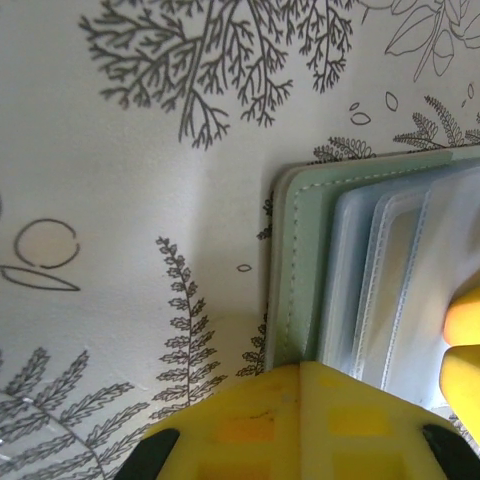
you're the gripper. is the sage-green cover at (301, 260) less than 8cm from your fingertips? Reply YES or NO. YES.
